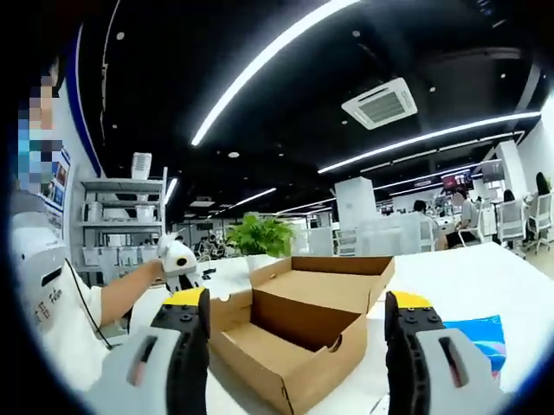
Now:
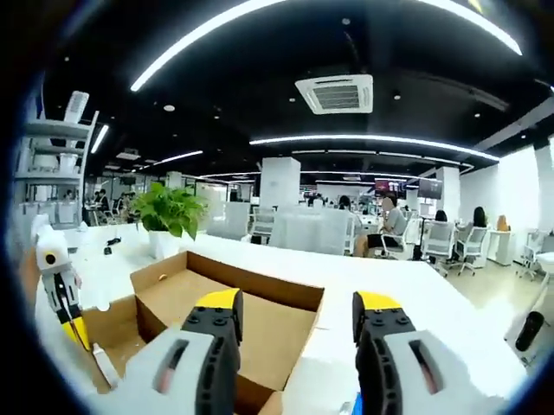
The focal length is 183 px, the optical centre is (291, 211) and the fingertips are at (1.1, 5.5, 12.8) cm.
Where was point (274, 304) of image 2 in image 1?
[357, 275]
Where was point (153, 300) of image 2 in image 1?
[269, 288]
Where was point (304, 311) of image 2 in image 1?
[377, 276]
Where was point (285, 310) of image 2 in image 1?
[364, 278]
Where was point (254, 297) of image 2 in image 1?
[343, 274]
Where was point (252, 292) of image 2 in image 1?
[342, 272]
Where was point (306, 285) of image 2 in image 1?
[377, 257]
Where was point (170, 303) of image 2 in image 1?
[283, 288]
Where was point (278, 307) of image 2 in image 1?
[360, 276]
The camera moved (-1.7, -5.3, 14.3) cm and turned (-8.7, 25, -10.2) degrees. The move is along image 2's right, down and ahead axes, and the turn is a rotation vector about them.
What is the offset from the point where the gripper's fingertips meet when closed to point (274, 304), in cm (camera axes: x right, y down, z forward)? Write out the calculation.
Match in image 1: (357, 275)
Lens distortion: small
With the camera's turn undone = (357, 275) rotated by (8.7, -25, 10.2) degrees = (265, 246)
Disparity in y = 246 - 304 = -58 px
Pixels from centre = 246 - 211 = 35 px
Depth = (focal length * move down - pixels from centre * move ahead) / disparity = (183 * (-5.3) - 35 * 14.3) / (-58) = (-969.9 - 500.5) / (-58) = -1470.4 / (-58) = 25.4 cm
Right of the camera ≈ -2.5 cm
Down from the camera ≈ 14.5 cm
From the fingertips = (right, down, depth) - fingertips = (-2.5, 14.5, 25.4) - (1.1, 5.5, 12.8) = (-3.6, 9.0, 12.6) cm
Between the fingers? no
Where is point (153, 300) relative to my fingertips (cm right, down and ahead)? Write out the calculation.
Match in image 1: (269, 288)
Lens distortion: too large to triangulate
Depth by eye ≈ 21.0 cm
Right of the camera ≈ -22.8 cm
Down from the camera ≈ 14.8 cm
From the fingertips = (right, down, depth) - fingertips = (-22.8, 14.8, 21.0) - (1.1, 5.5, 12.8) = (-23.9, 9.3, 8.2) cm
Between the fingers? no
